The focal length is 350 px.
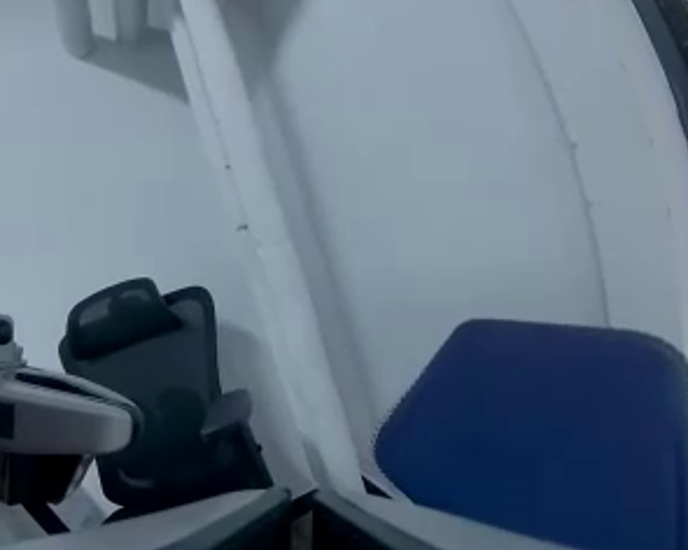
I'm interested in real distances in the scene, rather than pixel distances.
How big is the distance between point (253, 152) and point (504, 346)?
642mm

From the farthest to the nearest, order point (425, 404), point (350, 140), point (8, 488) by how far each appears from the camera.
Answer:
point (350, 140), point (425, 404), point (8, 488)

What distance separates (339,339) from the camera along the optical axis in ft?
3.430

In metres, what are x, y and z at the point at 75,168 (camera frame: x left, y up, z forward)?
(0.886, 0.388, 0.978)

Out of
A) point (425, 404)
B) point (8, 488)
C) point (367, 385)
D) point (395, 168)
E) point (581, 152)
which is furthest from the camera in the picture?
point (367, 385)

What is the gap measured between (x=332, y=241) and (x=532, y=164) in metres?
0.591

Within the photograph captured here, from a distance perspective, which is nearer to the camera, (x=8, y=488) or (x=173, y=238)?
(x=8, y=488)

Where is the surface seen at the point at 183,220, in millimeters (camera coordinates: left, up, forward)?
(554, 203, 1149)

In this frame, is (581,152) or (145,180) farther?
(145,180)

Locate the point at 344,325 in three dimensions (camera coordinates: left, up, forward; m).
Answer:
(-0.002, -0.148, 1.043)

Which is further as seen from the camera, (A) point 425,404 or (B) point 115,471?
(B) point 115,471

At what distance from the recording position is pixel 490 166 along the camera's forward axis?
19.99 inches

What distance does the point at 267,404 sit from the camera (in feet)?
4.023

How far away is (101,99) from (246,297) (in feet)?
2.971

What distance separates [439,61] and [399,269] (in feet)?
1.311

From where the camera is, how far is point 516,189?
48.4 cm

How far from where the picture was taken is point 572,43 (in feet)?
1.117

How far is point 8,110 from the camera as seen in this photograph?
0.862 m

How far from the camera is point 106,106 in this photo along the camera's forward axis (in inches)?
41.00

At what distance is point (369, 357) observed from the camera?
967 millimetres

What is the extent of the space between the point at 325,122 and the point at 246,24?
1.722ft

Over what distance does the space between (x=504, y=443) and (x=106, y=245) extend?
3.945 ft

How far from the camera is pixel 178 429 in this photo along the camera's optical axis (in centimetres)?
85.9
